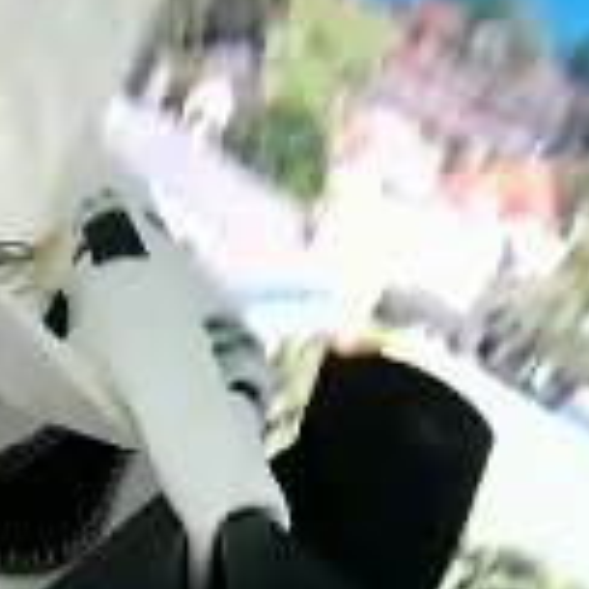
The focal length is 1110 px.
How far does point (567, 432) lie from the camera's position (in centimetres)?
51.6

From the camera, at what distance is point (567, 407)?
521 mm

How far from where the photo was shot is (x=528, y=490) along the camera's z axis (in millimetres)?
503

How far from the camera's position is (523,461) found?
20.06 inches
